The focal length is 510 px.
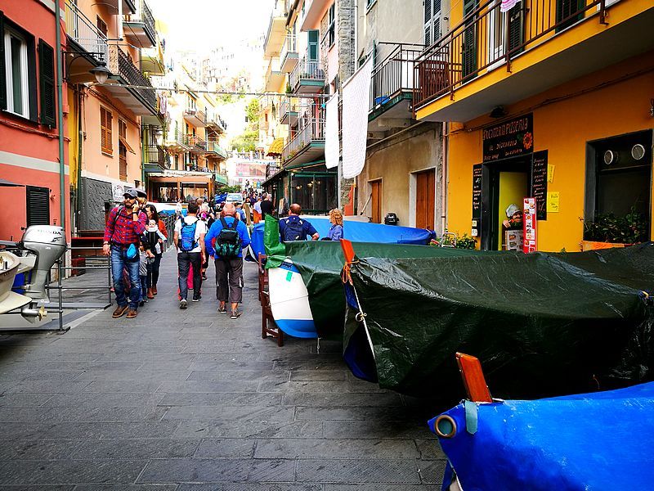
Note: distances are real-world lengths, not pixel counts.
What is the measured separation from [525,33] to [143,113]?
18.5m

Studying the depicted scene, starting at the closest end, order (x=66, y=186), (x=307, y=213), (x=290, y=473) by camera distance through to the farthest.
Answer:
1. (x=290, y=473)
2. (x=66, y=186)
3. (x=307, y=213)

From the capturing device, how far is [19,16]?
1041 cm

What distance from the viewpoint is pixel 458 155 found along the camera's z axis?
38.1 feet

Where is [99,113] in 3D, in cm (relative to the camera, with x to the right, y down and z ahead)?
(-804, -466, 1802)

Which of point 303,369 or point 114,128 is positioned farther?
point 114,128

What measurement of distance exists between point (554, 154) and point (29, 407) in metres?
7.99

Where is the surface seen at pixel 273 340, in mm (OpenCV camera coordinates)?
(-715, 1271, 6809)

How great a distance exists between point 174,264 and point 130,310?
7.55m

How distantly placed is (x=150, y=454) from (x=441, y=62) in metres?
9.01

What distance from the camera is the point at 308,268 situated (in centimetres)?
549

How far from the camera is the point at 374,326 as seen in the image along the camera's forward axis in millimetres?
3672

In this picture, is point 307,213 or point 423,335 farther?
point 307,213

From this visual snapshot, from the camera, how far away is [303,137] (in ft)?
78.1

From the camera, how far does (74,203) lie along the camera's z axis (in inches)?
601

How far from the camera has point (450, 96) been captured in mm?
9625

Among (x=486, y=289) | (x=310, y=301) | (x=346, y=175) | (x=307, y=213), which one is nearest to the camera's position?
(x=486, y=289)

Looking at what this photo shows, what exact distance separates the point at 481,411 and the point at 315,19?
27247 mm

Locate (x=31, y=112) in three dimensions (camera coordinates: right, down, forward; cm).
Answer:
(-644, -289, 1112)

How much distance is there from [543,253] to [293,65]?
31026 millimetres

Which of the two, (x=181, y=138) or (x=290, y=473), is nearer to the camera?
(x=290, y=473)

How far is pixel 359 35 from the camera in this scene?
63.2 feet

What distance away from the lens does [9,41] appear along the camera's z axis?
10.5m
